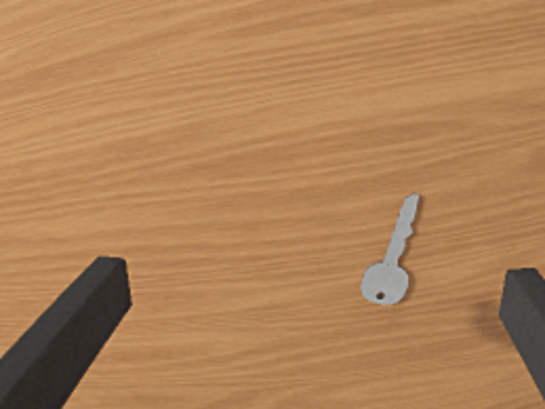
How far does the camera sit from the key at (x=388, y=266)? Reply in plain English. Seen from the camera, the key at (x=388, y=266) lies at a depth of 0.214 metres.
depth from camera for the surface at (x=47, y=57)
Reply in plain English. From the viewpoint of this photo, the surface at (x=47, y=57) is 0.205 metres away.
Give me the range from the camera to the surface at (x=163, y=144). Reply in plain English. The surface at (x=163, y=144) lies at roughly 0.211 metres from the camera.
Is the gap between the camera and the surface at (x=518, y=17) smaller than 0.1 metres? no
